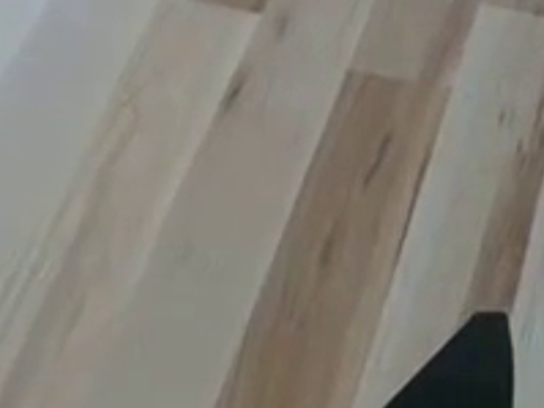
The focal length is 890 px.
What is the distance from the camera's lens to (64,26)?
40.4cm

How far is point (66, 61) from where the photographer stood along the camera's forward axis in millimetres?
393

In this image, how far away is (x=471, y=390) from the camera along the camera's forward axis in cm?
8.0

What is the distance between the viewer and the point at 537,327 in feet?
0.989

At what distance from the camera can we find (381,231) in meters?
0.331

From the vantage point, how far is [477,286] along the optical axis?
31.3cm

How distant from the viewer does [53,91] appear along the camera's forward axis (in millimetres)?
386

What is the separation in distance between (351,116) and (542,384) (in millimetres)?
133

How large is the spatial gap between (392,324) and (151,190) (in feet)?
0.354

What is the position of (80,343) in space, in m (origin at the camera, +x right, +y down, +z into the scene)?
(-0.064, 0.048, 0.326)

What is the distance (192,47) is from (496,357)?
0.316 metres

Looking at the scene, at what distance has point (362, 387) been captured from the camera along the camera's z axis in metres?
0.302

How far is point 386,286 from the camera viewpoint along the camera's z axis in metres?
0.319

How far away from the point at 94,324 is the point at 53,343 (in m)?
0.015

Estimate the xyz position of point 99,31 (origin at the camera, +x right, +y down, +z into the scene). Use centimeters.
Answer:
(-7.0, -7.3, 40.0)

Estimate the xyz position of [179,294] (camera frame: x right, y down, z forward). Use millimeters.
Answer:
(-31, 32, 330)

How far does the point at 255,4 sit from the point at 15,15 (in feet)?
0.335
